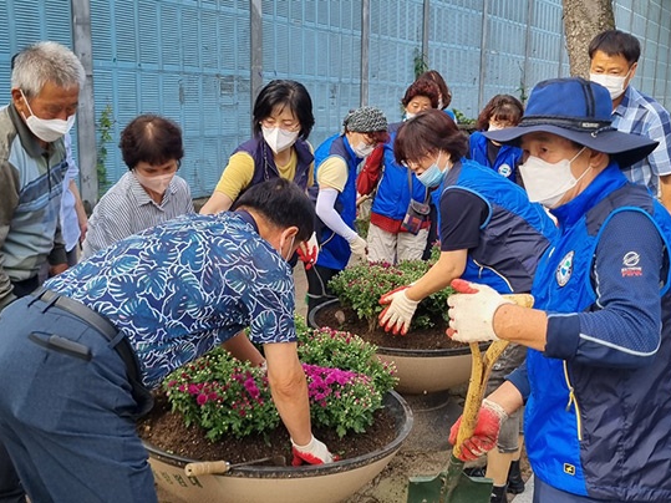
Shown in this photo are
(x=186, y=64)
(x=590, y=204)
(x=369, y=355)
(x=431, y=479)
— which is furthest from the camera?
(x=186, y=64)

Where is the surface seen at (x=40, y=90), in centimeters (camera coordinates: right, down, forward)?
(-103, -56, 254)

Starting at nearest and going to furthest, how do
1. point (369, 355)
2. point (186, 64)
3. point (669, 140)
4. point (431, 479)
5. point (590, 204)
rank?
point (590, 204) → point (431, 479) → point (369, 355) → point (669, 140) → point (186, 64)

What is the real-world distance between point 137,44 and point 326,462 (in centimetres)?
572

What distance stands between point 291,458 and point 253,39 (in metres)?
6.78

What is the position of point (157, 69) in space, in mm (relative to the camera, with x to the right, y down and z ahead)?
(-1789, -1833, 7270)

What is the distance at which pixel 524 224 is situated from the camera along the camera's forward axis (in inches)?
116

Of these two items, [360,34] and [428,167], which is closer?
[428,167]

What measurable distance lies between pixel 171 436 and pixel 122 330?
31.4 inches

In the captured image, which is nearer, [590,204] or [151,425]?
[590,204]

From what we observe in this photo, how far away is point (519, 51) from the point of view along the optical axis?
16.3 metres

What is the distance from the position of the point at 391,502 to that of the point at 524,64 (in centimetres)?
1505

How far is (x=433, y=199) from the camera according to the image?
14.5ft

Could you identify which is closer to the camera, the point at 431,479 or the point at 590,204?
the point at 590,204

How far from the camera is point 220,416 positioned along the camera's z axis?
2402 millimetres

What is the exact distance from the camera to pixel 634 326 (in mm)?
1509

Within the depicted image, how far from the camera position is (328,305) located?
4009 mm

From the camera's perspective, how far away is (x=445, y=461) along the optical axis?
3616mm

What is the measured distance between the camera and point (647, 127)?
12.8ft

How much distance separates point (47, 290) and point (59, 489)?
523 millimetres

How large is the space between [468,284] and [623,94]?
9.05 ft

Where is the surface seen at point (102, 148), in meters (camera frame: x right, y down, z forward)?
(-2.19, -0.97, 6.81)

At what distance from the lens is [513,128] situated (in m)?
1.85
